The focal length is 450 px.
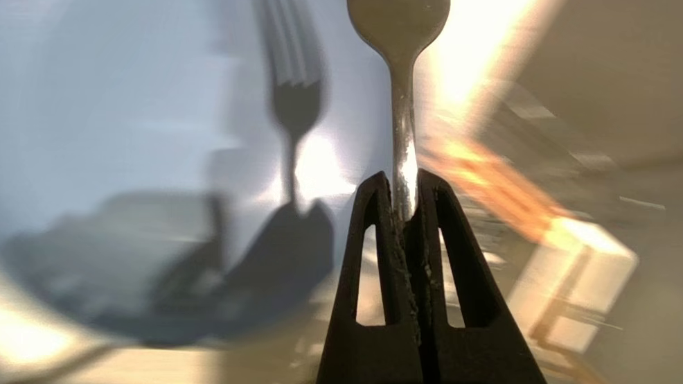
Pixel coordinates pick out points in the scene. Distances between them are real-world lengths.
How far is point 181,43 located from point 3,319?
144 millimetres

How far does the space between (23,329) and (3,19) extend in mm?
133

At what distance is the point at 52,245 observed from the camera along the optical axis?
0.197m

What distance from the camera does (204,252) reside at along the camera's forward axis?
211mm

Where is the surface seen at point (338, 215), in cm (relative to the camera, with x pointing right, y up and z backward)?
(-0.2, -1.2, -22.6)

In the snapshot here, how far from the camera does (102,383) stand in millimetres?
199

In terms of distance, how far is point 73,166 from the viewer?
0.667 ft

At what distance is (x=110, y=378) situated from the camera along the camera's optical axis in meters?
0.200

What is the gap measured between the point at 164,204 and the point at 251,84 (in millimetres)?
70

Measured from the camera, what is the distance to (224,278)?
21.3 centimetres

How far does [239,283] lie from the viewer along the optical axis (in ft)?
0.703

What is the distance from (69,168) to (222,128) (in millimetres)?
68

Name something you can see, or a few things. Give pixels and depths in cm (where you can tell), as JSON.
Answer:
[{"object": "light-blue plate", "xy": [91, 94], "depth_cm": 20.9}, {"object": "fork", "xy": [400, 24]}]

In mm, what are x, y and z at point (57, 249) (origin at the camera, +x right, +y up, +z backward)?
(-123, -25, -197)

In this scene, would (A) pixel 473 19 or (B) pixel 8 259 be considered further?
(A) pixel 473 19

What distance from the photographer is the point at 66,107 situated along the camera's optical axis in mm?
206
